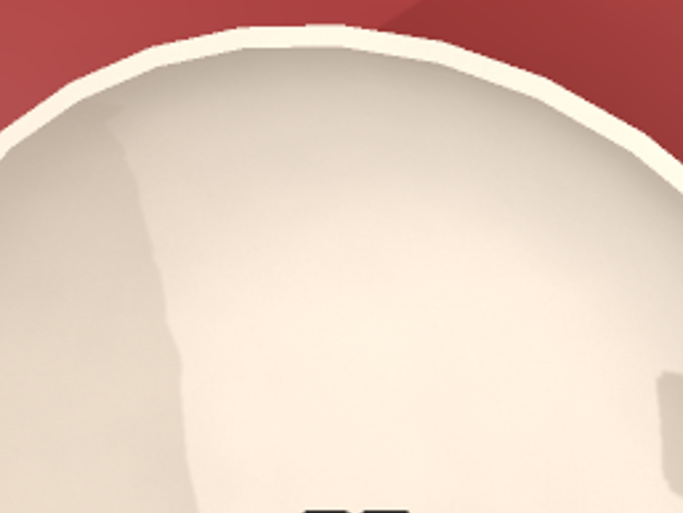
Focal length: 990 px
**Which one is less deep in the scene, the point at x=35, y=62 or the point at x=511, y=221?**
the point at x=511, y=221

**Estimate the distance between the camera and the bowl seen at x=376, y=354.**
19.5 cm

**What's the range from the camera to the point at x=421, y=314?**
18.9 cm

